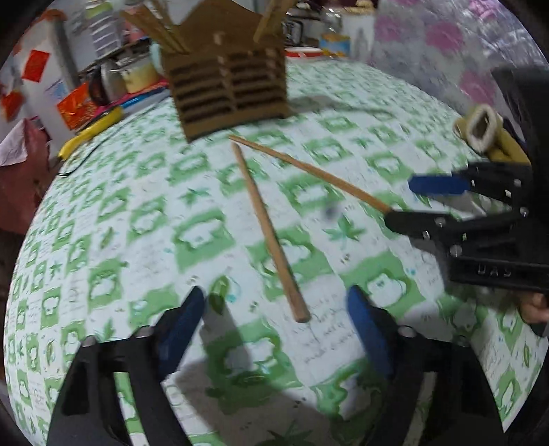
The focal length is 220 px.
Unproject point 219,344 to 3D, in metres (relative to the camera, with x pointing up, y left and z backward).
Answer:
(-0.067, 0.031, -0.102)

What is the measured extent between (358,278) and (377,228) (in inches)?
1.76

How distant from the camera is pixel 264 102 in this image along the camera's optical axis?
0.25 metres

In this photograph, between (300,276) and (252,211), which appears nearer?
(300,276)

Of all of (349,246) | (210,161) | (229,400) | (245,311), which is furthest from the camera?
(210,161)

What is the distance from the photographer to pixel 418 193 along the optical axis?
0.539 feet

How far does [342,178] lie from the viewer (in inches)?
7.14

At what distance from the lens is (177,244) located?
0.15m

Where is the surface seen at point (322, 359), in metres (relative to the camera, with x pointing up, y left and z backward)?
(-0.071, -0.025, -0.094)

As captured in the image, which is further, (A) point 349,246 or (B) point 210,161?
(B) point 210,161

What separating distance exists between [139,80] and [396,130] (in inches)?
36.78

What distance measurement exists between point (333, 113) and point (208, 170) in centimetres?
19.4

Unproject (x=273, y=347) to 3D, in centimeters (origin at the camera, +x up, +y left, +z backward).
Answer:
(-6.6, 0.1, -10.1)

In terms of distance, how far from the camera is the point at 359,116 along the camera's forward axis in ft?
0.86

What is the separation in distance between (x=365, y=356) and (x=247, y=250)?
99 mm

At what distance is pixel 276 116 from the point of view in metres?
0.27

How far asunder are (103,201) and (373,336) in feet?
0.93

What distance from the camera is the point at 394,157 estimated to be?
199 millimetres

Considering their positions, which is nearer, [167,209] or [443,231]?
[443,231]

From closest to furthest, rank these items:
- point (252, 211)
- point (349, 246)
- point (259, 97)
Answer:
point (349, 246), point (252, 211), point (259, 97)

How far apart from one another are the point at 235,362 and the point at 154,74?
99.8 centimetres

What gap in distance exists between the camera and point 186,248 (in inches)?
5.70

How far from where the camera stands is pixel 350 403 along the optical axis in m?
0.08
